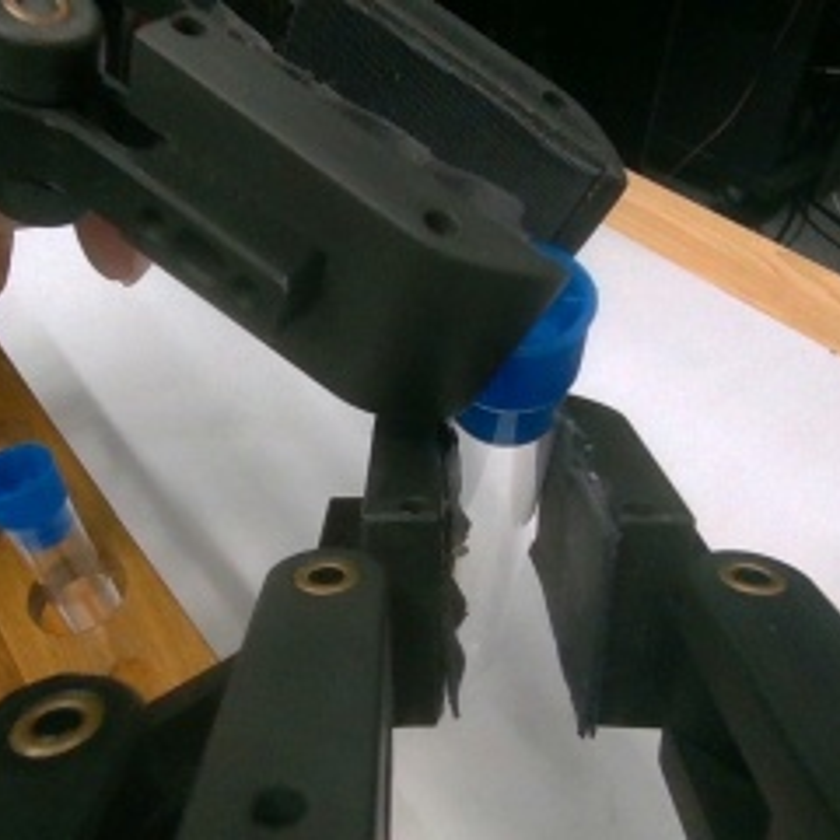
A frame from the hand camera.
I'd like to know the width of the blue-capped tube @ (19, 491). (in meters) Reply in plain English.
A gripper closing on the blue-capped tube @ (19, 491) needs an opening of about 0.014m.

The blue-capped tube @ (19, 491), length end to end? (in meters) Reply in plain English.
From one end to the other, the blue-capped tube @ (19, 491) is roughly 0.045m.

